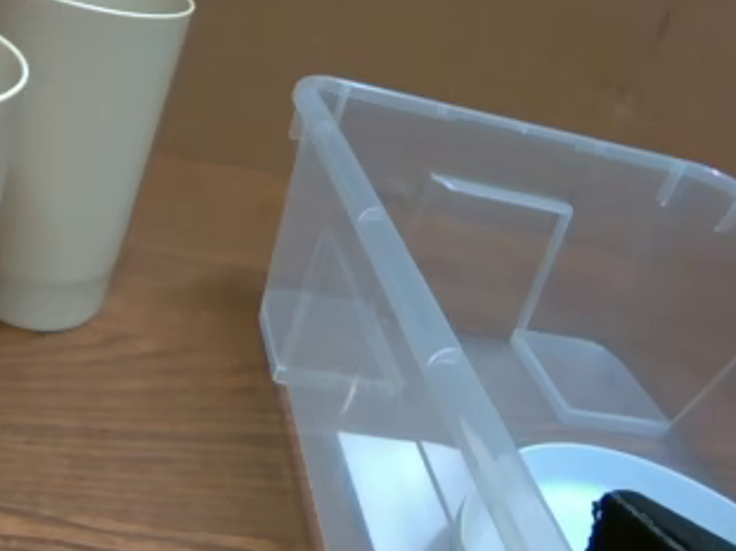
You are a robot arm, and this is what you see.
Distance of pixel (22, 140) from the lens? roughly 30.1 cm
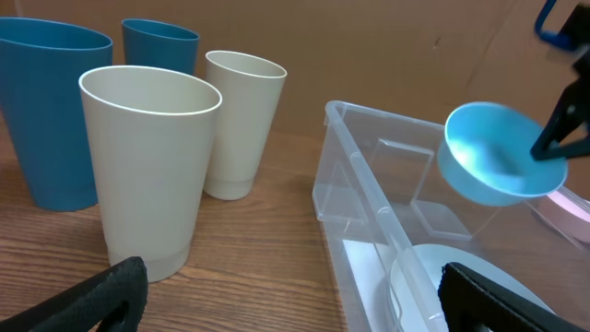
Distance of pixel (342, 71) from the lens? roughly 56.9 cm
